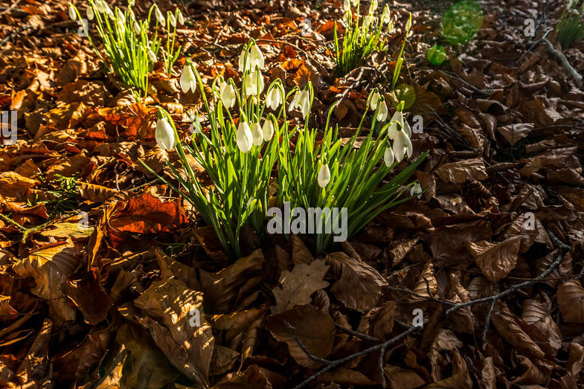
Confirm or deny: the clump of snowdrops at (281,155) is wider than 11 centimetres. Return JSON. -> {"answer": true}
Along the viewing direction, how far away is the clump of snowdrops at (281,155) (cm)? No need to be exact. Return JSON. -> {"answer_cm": 37}
